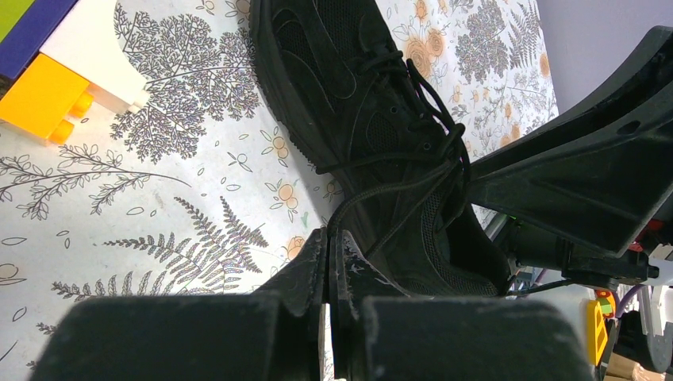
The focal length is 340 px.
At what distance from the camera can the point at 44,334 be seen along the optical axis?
0.548 ft

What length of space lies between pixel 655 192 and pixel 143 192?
0.26 meters

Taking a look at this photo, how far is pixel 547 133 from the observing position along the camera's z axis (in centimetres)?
19.1

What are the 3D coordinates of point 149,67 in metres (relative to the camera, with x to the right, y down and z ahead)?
(-0.110, -0.074, 0.197)

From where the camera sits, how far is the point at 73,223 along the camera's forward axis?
174 millimetres

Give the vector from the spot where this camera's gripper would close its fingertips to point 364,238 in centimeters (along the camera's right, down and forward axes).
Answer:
(2.2, 1.5, 10.8)

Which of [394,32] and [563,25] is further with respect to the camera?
[563,25]

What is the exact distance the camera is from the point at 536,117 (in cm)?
56.4

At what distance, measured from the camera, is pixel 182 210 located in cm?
20.8

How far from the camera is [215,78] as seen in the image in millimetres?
221

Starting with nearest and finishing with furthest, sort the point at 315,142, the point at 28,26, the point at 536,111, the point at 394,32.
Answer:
the point at 28,26, the point at 315,142, the point at 394,32, the point at 536,111

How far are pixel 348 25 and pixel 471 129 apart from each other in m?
0.28

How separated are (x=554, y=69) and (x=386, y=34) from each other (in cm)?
55.5

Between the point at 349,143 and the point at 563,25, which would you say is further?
the point at 563,25

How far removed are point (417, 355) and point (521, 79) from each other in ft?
1.97

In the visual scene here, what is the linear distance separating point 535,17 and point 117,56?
0.64m

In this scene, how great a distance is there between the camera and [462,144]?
0.21 metres

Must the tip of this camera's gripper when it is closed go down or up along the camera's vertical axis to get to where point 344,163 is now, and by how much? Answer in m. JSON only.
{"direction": "up", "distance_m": 0.039}

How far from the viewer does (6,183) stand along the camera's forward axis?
158mm

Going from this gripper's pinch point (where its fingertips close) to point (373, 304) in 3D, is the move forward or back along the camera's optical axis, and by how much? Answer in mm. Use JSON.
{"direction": "back", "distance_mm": 116}

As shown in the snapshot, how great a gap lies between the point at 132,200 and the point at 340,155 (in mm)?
128

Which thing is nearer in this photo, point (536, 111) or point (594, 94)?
point (594, 94)

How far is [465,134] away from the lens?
420mm

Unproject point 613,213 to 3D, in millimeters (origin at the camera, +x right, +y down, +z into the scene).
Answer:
(141, 10, 173)

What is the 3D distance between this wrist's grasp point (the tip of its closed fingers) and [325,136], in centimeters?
10.0

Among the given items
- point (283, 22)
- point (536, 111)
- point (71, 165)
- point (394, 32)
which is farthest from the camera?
point (536, 111)

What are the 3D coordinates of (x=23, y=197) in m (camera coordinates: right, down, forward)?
(-0.151, 0.001, 0.162)
